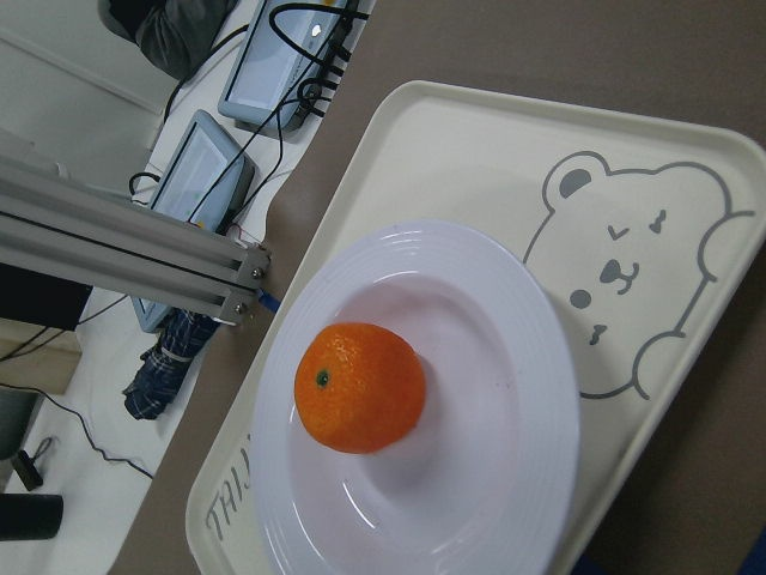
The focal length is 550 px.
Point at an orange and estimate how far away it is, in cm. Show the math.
Pixel: (360, 380)
Edges: (295, 388), (424, 388)
Apparent size = 424 - 295 = 129 px
True size ~ 6.8 cm
Depth = focal length * true size / apparent size = 550 * 6.8 / 129 = 29.0 cm
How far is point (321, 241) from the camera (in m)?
0.406
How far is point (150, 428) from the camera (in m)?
0.756
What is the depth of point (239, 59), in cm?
80.3
